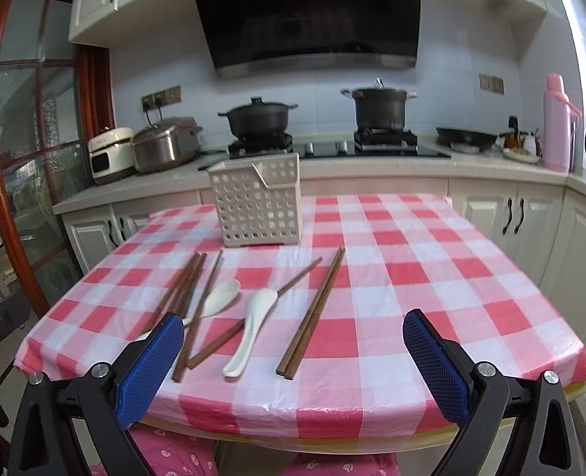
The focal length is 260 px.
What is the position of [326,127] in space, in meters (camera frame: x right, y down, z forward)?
(0.161, -0.527, 1.184)

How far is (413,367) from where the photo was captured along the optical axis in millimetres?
213

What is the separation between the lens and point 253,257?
442 millimetres

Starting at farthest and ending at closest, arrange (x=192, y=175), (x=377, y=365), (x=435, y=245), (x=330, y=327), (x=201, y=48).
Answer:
1. (x=201, y=48)
2. (x=192, y=175)
3. (x=435, y=245)
4. (x=330, y=327)
5. (x=377, y=365)

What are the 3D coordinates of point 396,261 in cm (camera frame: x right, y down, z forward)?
(15.9, 3.5, 38.7)

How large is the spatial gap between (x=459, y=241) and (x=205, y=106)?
49.56 inches

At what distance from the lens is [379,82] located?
817mm

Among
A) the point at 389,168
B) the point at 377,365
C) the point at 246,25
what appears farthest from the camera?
the point at 246,25

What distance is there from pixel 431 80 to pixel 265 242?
1.204 meters

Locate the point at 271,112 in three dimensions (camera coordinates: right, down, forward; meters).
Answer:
(-0.076, -0.435, 0.848)

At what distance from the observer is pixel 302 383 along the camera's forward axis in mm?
216

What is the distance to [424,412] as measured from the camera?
174 millimetres

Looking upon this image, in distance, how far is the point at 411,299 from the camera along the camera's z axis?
30.2cm

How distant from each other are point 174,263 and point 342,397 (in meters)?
0.370

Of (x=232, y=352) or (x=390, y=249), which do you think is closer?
(x=232, y=352)

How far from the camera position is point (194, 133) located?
1.048 metres

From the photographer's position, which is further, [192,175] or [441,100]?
[441,100]

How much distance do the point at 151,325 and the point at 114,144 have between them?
105.2cm

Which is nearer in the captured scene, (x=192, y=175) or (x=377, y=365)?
(x=377, y=365)

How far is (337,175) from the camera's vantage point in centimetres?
68.2

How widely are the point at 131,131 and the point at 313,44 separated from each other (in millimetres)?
940

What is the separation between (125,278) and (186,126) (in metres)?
0.810

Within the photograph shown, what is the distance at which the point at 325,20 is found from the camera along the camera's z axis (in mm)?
801
